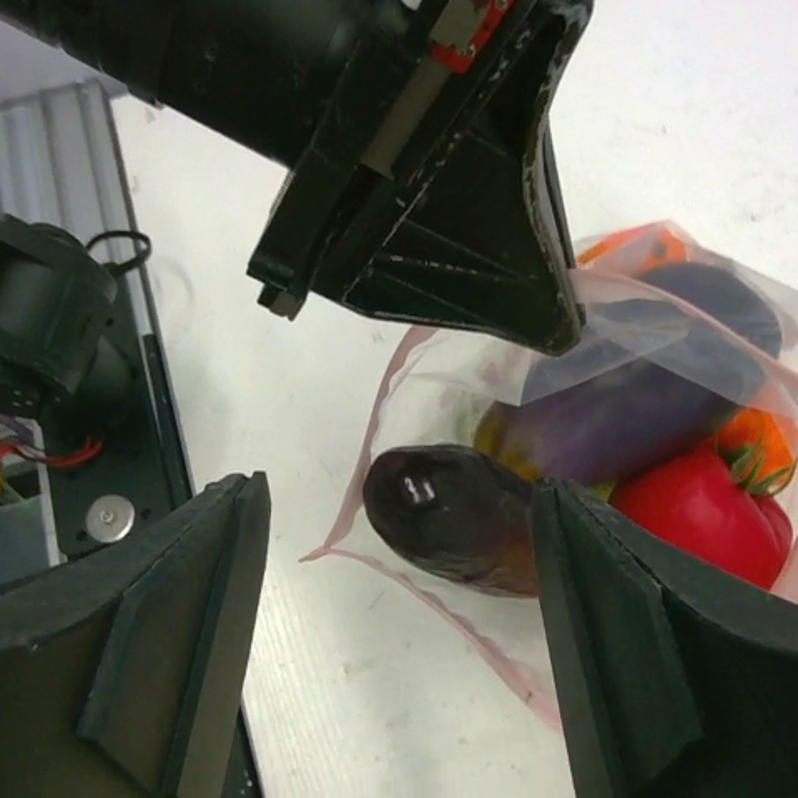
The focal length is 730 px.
> If a divider were set up midway between the smooth dark purple eggplant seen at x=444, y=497 and the shiny red tomato seen at x=684, y=499, which compartment would the shiny red tomato seen at x=684, y=499 end up in, from the camera's view: right or left?
right
> If I put my fingers on the left side of the shiny red tomato seen at x=684, y=499, from the camera's view, are they between the shiny red tomato seen at x=684, y=499 and the smooth dark purple eggplant?
yes
